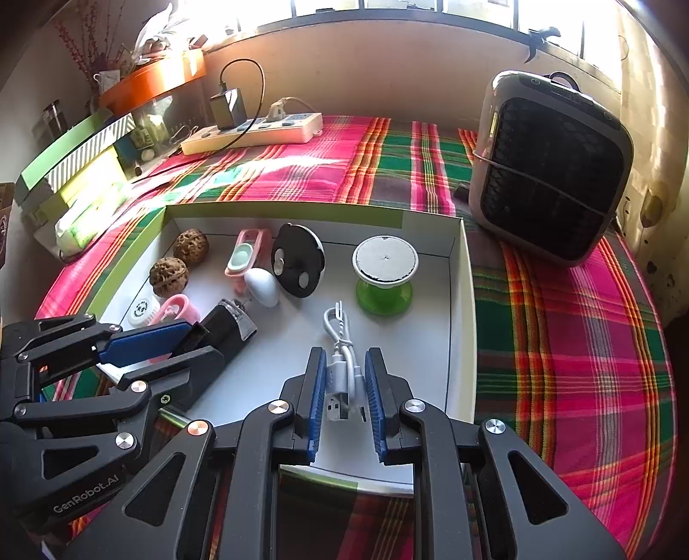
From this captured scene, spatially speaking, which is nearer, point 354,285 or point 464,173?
point 354,285

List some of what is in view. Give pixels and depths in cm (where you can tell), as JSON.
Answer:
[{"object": "bundled white USB cable", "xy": [340, 357]}, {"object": "plaid-covered desk", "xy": [560, 344], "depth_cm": 12.6}, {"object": "spool", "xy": [385, 275], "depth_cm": 12.6}]

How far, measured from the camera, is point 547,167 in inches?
4.61

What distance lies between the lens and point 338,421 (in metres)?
0.116

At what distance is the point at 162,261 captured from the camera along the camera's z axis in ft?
0.500

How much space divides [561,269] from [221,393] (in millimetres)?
258

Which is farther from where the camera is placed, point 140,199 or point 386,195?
point 140,199

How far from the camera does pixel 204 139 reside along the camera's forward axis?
0.346 metres

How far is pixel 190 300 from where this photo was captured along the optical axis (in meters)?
0.166

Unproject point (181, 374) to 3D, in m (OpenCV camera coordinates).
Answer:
(-0.071, 0.038, 0.098)

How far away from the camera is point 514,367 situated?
0.402 feet

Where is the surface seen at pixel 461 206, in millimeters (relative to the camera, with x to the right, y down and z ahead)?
(105, -73, 210)

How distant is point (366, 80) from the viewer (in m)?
0.378

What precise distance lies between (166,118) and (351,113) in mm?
397

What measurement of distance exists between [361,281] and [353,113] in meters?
0.436

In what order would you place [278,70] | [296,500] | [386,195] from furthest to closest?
[278,70] > [386,195] > [296,500]

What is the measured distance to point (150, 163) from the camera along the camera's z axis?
0.399 meters

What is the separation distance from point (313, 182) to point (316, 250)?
13.4 centimetres
